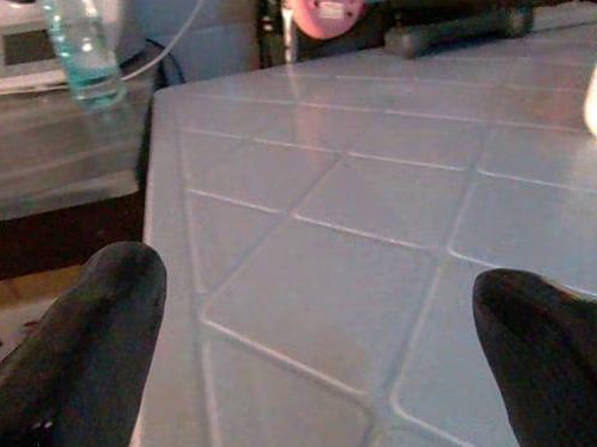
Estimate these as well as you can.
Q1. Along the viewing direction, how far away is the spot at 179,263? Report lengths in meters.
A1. 0.283

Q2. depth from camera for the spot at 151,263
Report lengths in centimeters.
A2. 9.4

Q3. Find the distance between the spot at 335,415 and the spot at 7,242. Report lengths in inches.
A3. 15.0

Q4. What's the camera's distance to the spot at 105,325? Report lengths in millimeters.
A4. 71

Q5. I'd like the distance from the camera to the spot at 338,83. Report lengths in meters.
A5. 0.592

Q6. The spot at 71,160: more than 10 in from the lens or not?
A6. yes

